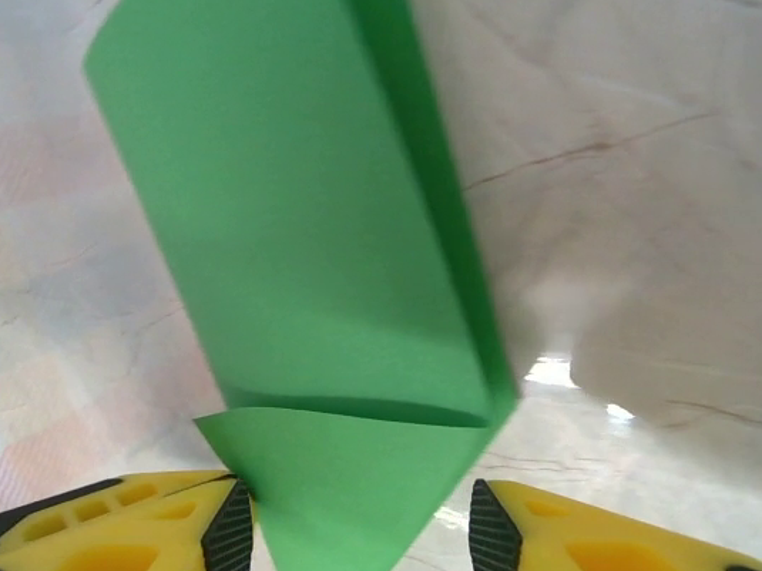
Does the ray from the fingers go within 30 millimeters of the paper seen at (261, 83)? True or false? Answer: False
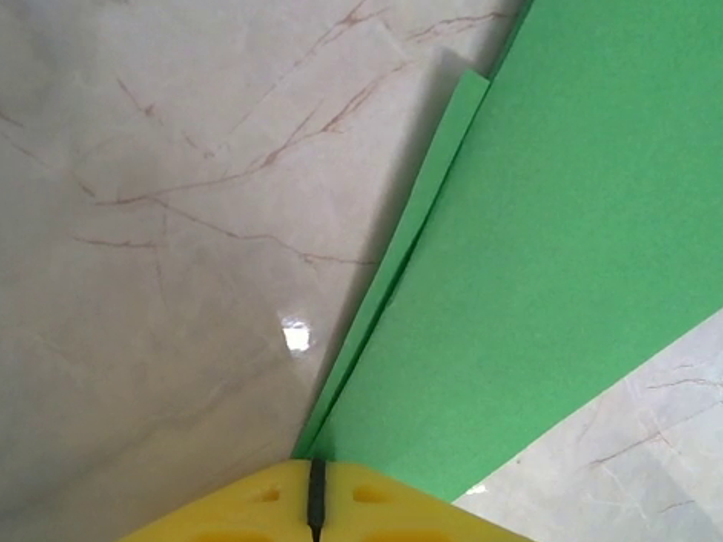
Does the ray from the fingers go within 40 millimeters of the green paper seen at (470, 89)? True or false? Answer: False
